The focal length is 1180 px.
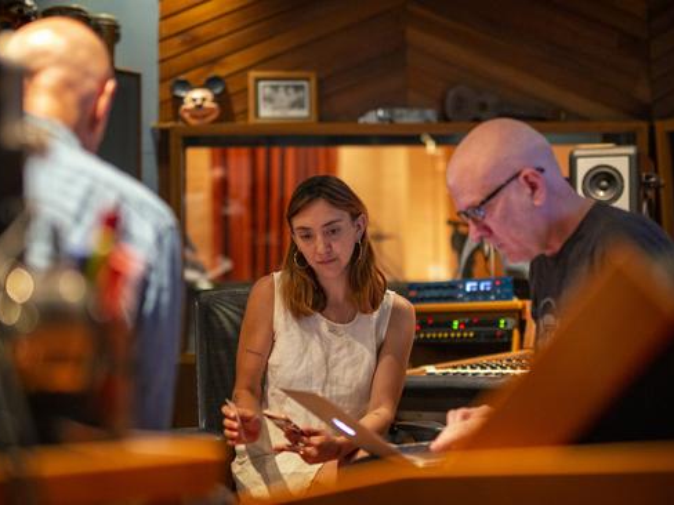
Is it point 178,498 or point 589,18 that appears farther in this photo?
point 589,18

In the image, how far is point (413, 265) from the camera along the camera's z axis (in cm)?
656

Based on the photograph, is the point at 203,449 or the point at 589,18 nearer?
the point at 203,449

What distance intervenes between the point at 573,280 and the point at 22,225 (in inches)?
61.3

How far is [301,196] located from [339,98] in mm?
3355

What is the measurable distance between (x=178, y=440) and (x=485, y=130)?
4.59 feet

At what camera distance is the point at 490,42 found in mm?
6736

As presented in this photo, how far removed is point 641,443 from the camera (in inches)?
60.1

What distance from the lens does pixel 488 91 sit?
6.66 metres

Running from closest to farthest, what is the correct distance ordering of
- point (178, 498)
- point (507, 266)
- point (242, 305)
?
point (178, 498) < point (242, 305) < point (507, 266)

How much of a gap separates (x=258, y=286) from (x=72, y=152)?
1.88 m

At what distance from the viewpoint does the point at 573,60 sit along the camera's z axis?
266 inches

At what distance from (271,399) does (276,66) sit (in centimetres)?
362

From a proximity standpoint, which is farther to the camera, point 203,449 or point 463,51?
point 463,51

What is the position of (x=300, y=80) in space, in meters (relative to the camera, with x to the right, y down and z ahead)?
(-0.20, -0.96, 6.58)

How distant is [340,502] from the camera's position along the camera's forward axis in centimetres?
157

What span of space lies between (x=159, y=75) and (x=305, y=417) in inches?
144

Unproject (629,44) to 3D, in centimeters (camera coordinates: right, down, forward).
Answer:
(166, -118, 674)

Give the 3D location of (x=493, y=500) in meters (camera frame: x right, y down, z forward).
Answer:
(0.20, 0.31, 1.48)

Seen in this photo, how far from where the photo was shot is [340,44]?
674cm

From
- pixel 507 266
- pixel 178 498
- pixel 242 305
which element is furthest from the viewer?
pixel 507 266

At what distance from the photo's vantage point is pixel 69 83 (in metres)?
1.71

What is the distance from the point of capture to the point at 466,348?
232 inches
